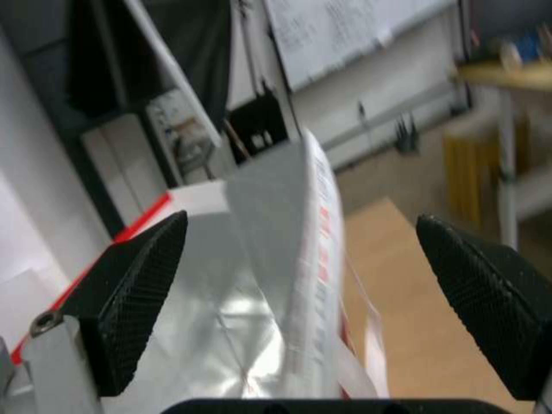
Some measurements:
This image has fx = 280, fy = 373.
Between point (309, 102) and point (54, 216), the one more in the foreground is point (54, 216).
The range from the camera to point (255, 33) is 233.1 centimetres.
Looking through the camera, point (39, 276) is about 67.9 centimetres away.
